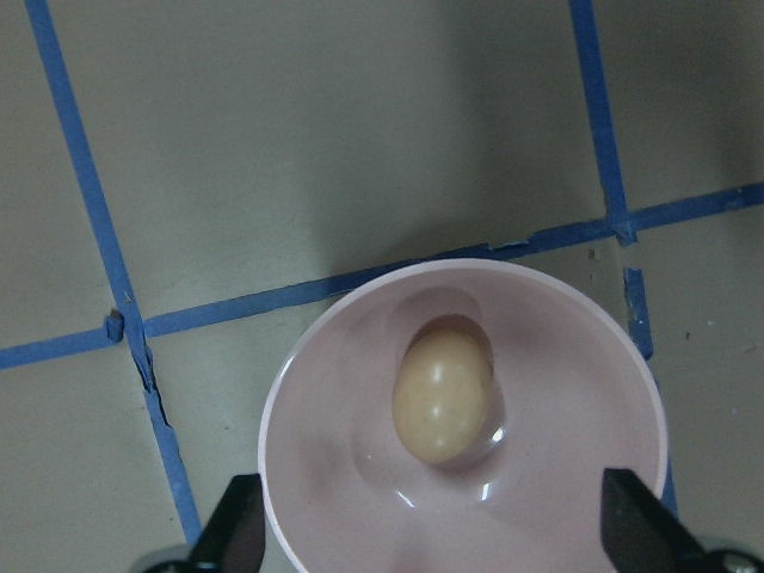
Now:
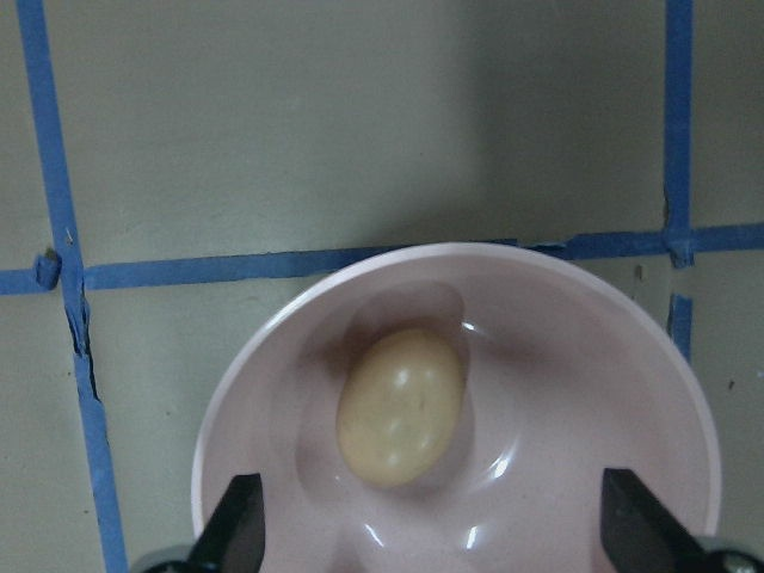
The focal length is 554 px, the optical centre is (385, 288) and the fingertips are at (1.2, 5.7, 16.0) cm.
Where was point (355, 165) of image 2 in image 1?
[346, 205]
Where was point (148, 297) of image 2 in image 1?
[198, 336]
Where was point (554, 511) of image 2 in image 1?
[552, 462]
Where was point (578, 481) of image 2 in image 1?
[567, 437]
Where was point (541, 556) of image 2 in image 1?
[545, 499]
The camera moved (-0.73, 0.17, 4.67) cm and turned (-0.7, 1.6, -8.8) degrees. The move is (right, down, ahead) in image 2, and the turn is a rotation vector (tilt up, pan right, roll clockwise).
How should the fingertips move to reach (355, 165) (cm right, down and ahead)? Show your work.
In image 1: (346, 205)
Lens distortion: small
Without the rotation = (346, 205) rotated by (0.7, -1.6, 8.8) degrees = (344, 192)
Shift in y = 192 - 165 = 27 px
Pixels from centre = 192 - 288 = -96 px
Depth = (focal length * move down - pixels from centre * move ahead) / shift = (554 * 0.17 - (-96) * 4.67) / 27 = (94.18 - (-448.32)) / 27 = 542.5 / 27 = 20.1 cm
Right of the camera = (x - centre x) * depth / focal length = (355 - 385) * 20.1 / 554 = -1.1 cm
Down from the camera = (y - centre y) * depth / focal length = (165 - 288) * 20.1 / 554 = -4.5 cm
From the fingertips = (right, down, depth) - fingertips = (-1.1, -4.5, 20.1) - (1.2, 5.7, 16.0) = (-2.3, -10.2, 4.1) cm
Between the fingers? no
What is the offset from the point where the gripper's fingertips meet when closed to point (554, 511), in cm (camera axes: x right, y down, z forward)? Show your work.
In image 1: (552, 462)
Lens distortion: small
Without the rotation = (552, 462) rotated by (0.7, -1.6, 8.8) degrees = (507, 475)
Shift in x = 507 - 554 = -47 px
Pixels from centre = 507 - 385 = 122 px
Depth = (focal length * move right - pixels from centre * move ahead) / shift = (554 * (-0.73) - 122 * 4.67) / (-47) = (-404.42 - 569.74) / (-47) = -974.16 / (-47) = 20.7 cm
Right of the camera = (x - centre x) * depth / focal length = (554 - 385) * 20.7 / 554 = 6.3 cm
Down from the camera = (y - centre y) * depth / focal length = (511 - 288) * 20.7 / 554 = 8.3 cm
From the fingertips = (right, down, depth) - fingertips = (6.3, 8.3, 20.7) - (1.2, 5.7, 16.0) = (5.1, 2.6, 4.7) cm
Between the fingers? no
